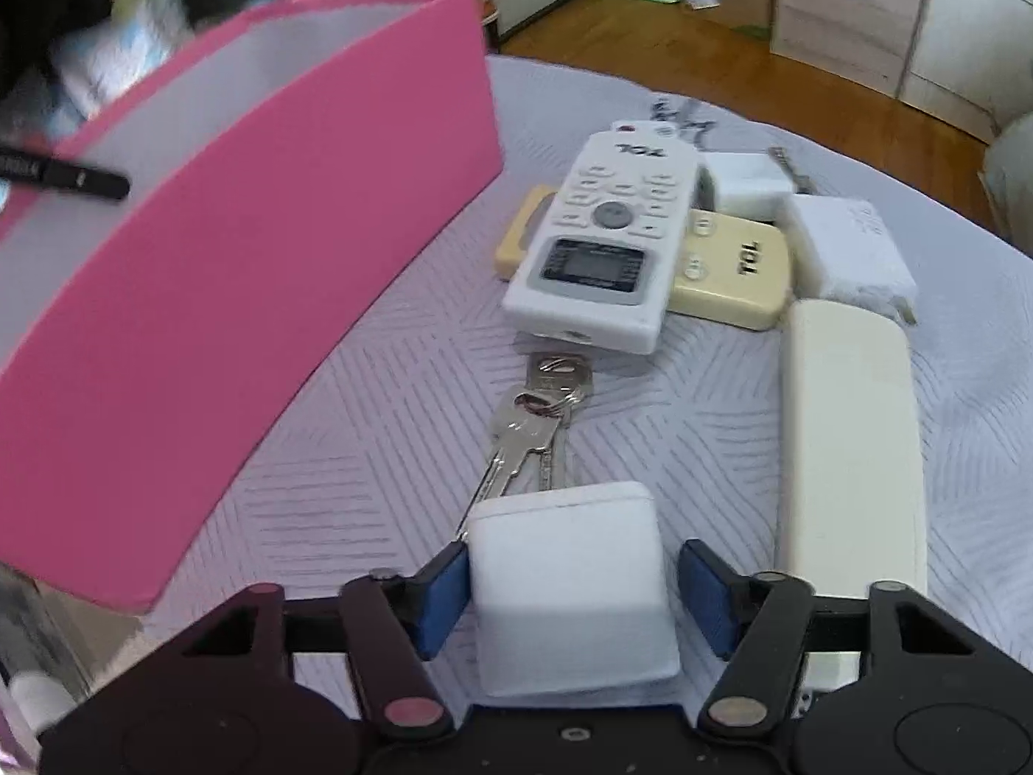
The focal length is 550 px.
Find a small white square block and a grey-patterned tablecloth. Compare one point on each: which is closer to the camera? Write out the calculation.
Small white square block: pixel (570, 584), depth ≈ 12.4 cm
Grey-patterned tablecloth: pixel (345, 437), depth ≈ 19.6 cm
Compare the depths: 12.4 < 19.6
Closer: small white square block
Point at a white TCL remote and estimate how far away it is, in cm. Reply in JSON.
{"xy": [603, 253], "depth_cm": 19.4}
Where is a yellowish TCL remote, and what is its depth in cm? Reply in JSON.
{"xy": [736, 267], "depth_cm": 21.0}
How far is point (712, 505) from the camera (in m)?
0.176
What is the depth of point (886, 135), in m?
1.219
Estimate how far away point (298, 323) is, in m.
0.187
